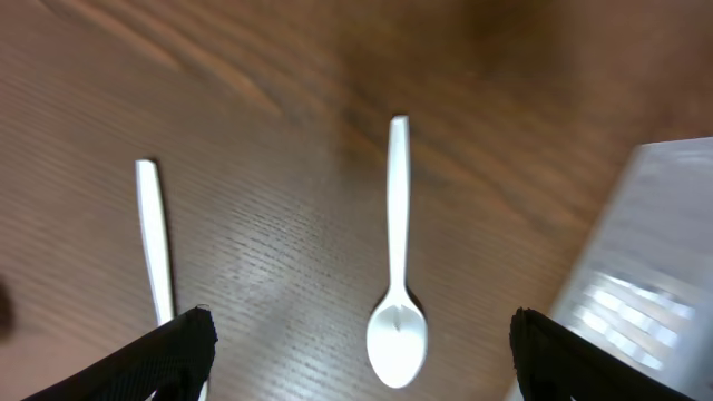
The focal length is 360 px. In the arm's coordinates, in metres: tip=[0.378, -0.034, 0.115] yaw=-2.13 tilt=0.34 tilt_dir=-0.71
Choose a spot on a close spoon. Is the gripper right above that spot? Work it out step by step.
Close spoon: at (397, 330)
Where the gripper would land: (347, 231)
Offset right in the picture ≈ 0.031 m
Offset up in the picture ≈ -0.061 m
Picture right, in the arm's axes = (cos(yaw), sin(yaw)) = (cos(-2.13), sin(-2.13)) = (-0.531, -0.848)
Picture up, in the arm's axes = (-sin(yaw), cos(yaw)) = (0.848, -0.531)
Move = offset right · picture right + offset up · picture up = 0.031 · (-0.531, -0.848) + (-0.061) · (0.848, -0.531) = (-0.068, 0.006) m
New position = tip + move = (0.378, -0.034) + (-0.068, 0.006) = (0.310, -0.028) m
Length of the move = √((-0.068)² + 0.006²) = 0.068 m
Lined up (within 0.02 m)? 0.068 ≥ 0.02, so no
